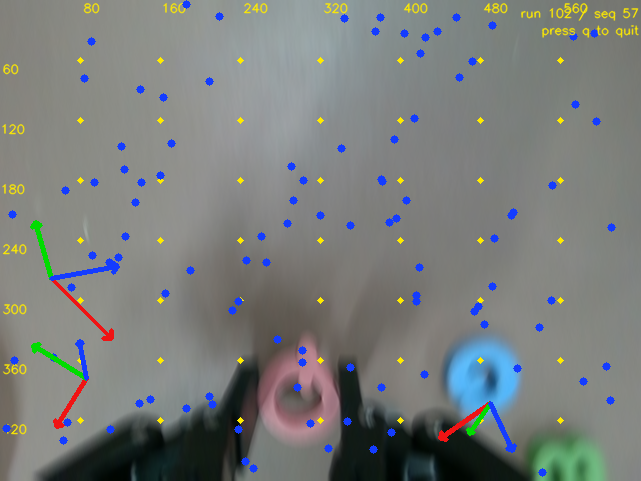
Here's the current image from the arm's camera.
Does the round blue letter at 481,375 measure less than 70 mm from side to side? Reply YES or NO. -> YES
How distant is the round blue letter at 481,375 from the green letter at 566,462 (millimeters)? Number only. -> 57
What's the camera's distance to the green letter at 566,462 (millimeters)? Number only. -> 175
